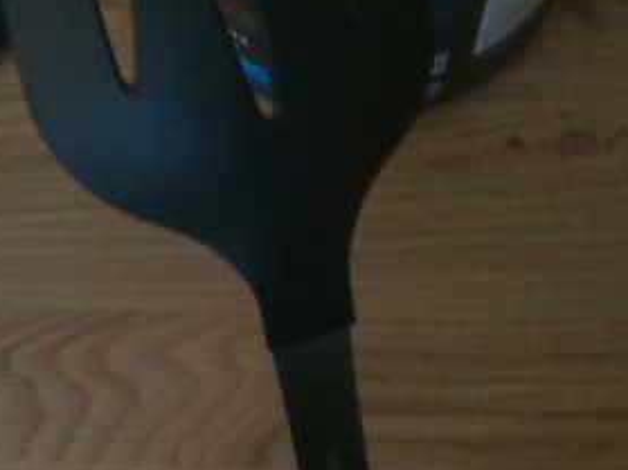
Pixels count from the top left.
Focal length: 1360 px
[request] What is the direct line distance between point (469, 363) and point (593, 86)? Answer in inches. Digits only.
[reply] 3.8
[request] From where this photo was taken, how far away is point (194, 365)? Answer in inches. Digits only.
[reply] 16.2
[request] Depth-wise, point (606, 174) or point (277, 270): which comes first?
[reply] point (277, 270)
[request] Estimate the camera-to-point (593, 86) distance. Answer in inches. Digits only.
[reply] 17.0
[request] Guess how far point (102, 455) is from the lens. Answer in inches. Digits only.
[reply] 15.9
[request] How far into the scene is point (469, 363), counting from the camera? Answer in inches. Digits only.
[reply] 16.2
